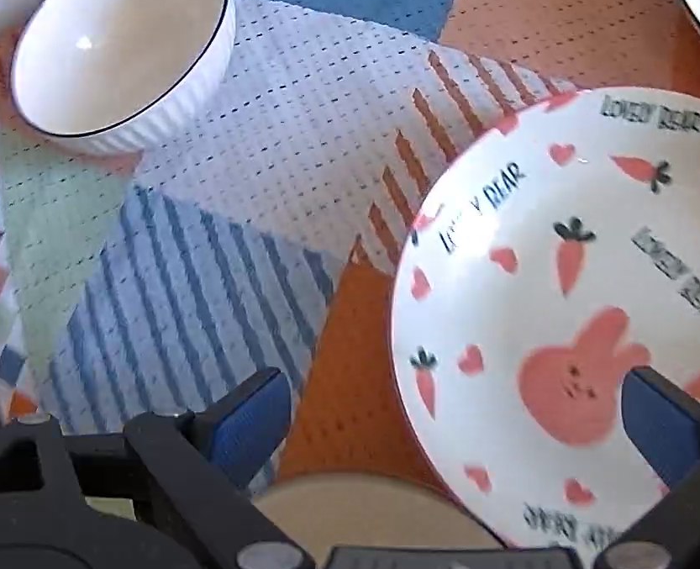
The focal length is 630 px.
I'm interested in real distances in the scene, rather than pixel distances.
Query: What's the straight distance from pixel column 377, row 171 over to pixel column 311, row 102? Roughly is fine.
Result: 5 cm
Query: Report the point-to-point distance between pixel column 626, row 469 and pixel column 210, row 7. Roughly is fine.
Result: 29 cm
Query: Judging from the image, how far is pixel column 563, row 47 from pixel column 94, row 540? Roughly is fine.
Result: 30 cm
